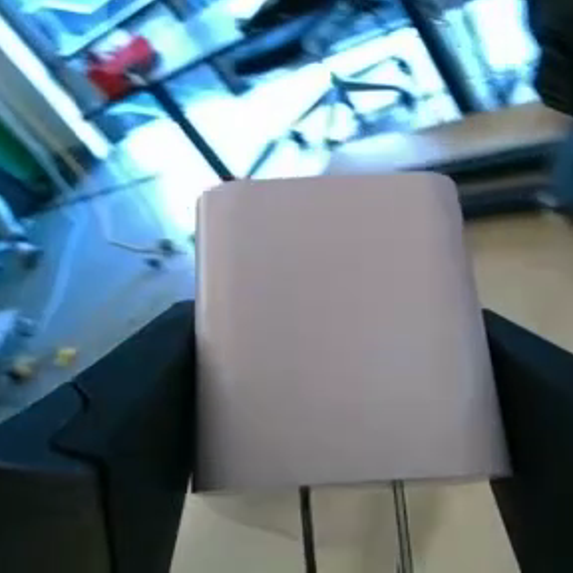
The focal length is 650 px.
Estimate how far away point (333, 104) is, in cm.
304.6
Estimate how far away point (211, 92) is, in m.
4.485
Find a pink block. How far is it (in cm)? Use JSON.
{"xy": [349, 335], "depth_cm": 8.9}
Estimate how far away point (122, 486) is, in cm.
6.6
